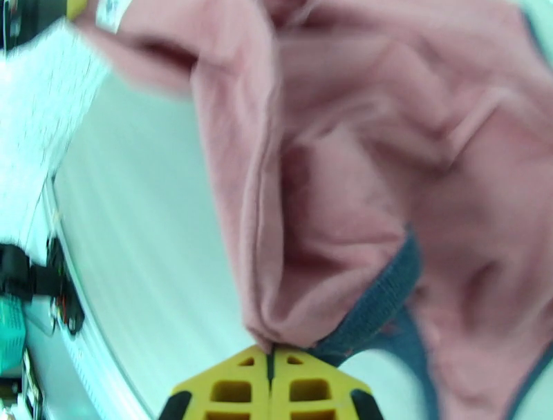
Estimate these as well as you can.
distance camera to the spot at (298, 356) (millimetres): 80
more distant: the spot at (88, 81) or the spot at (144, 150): spot at (88, 81)
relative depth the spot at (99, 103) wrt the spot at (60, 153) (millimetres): -84
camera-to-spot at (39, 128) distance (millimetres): 454
